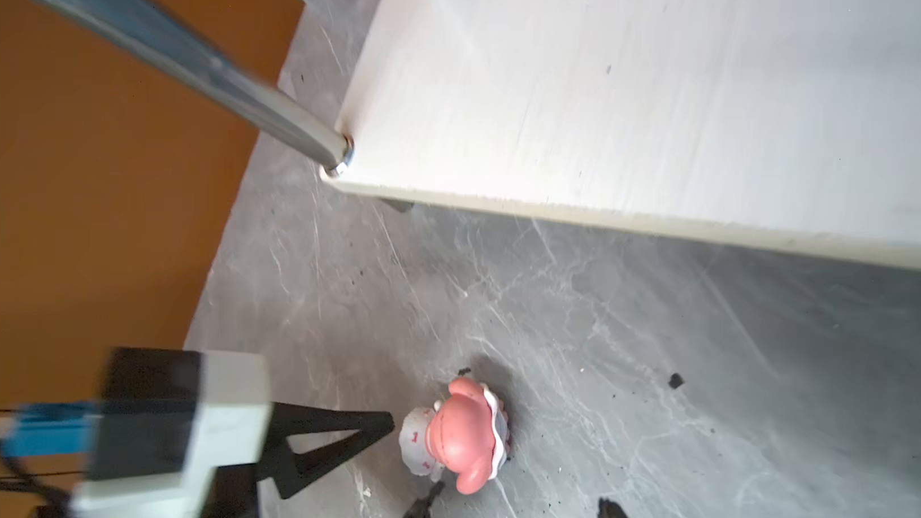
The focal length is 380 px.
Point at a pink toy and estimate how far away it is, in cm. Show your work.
Position in the image: (455, 436)
Edge pixels: (435, 407), (488, 480)
Apparent size = sqrt((488 - 435)^2 + (480 - 407)^2) = 90 px
Actual size ≈ 4.8 cm
Depth = focal length * actual size / apparent size = 380 * 4.8 / 90 = 20.3 cm
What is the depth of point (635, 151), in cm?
15.7
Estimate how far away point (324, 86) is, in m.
0.453
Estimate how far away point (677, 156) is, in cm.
14.7
